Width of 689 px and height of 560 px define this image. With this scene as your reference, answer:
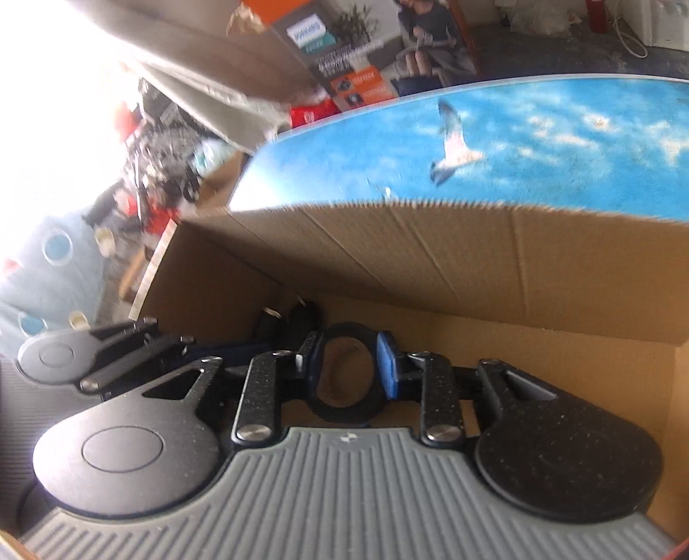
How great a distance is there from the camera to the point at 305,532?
3.3 centimetres

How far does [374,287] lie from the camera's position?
0.187 m

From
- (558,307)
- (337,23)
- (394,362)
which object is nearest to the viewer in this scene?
(394,362)

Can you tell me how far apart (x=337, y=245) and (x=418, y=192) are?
0.124 m

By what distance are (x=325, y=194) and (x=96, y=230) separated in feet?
7.177

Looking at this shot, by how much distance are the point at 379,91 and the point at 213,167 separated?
36.75 inches

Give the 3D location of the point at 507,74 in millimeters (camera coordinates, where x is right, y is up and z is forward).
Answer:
(531, 632, 845)

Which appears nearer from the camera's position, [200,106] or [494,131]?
[494,131]

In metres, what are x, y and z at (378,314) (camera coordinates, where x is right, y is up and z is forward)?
(0.020, -0.034, 0.217)

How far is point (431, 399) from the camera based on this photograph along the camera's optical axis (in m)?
0.069

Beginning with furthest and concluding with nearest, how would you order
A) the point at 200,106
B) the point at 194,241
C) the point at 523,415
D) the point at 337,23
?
1. the point at 200,106
2. the point at 337,23
3. the point at 194,241
4. the point at 523,415

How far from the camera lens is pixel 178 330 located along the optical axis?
203mm

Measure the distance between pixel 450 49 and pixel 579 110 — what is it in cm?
63.5

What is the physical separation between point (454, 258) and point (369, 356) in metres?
0.107

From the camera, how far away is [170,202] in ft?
5.918

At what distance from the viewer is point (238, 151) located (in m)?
1.333

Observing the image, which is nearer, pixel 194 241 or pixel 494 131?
pixel 194 241

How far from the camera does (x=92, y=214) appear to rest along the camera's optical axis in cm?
135.1

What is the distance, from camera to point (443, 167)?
24.3cm

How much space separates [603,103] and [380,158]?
214mm

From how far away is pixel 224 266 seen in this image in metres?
0.229

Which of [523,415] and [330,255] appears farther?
[330,255]

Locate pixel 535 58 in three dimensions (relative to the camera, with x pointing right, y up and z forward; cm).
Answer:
(64.9, 71.4, 80.9)
